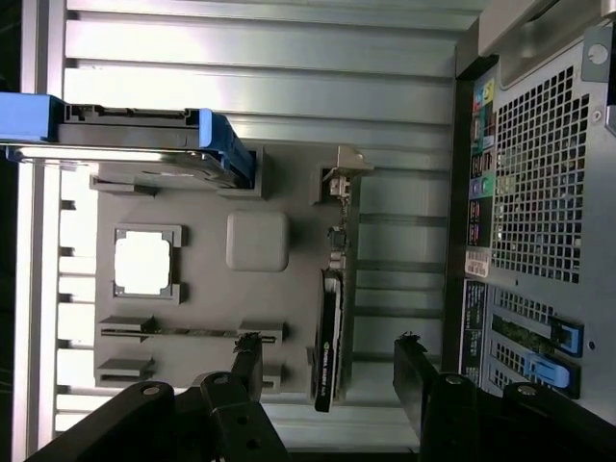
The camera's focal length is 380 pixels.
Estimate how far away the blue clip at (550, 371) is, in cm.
18.2
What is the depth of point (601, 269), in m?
0.17
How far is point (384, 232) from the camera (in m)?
0.32
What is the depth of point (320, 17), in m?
0.32
